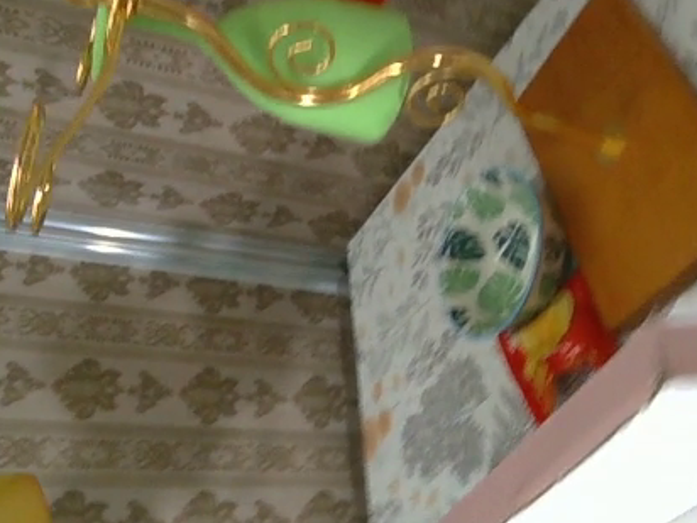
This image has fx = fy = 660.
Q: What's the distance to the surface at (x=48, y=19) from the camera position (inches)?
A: 21.5 inches, roughly.
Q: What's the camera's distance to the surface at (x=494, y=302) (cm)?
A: 50.2 centimetres or so.
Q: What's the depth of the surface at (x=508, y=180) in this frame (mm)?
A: The depth is 465 millimetres.
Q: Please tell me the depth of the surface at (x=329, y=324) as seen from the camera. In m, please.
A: That's 0.888 metres.
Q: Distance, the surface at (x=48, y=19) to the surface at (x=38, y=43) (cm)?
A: They're about 3.0 centimetres apart.
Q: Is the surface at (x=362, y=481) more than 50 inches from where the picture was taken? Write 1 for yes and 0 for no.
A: 0
